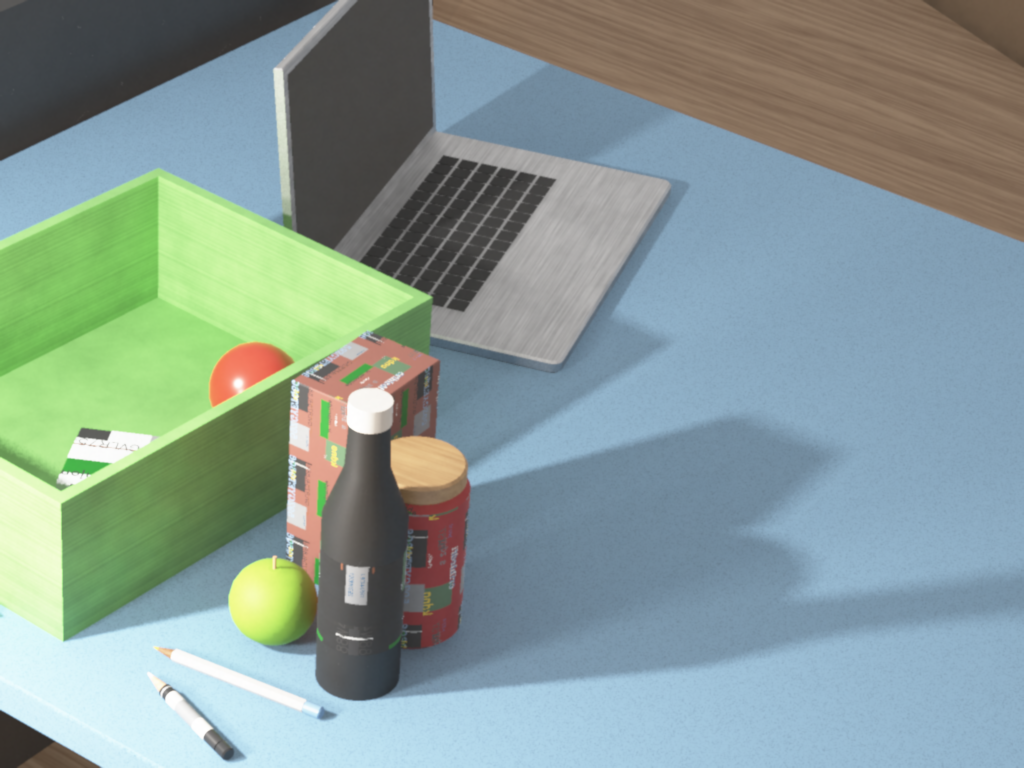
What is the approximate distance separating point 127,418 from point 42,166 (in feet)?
1.442

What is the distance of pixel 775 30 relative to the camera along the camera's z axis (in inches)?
190.06

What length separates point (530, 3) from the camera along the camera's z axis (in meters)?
4.853

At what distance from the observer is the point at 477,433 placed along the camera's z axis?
7.695ft

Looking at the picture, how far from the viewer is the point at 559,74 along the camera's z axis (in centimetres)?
291.6

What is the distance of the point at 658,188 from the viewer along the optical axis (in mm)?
2698

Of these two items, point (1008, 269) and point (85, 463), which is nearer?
point (85, 463)

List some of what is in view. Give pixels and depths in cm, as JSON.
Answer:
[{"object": "pencil", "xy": [243, 682], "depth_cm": 204.0}, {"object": "laptop", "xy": [447, 195], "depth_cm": 265.7}]

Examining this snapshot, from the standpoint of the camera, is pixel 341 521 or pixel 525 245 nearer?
pixel 341 521

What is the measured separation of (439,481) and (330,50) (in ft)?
1.861

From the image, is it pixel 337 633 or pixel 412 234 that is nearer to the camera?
pixel 337 633

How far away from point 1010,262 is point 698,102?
77.42 inches

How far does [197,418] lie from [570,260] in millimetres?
551

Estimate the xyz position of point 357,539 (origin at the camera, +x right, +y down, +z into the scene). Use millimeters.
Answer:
(-104, 105, 1970)

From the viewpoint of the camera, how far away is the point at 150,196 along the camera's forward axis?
242.7cm

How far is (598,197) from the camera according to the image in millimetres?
2675

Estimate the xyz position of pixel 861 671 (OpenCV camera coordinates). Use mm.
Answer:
(253, 208, 2111)

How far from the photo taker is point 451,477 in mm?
2035
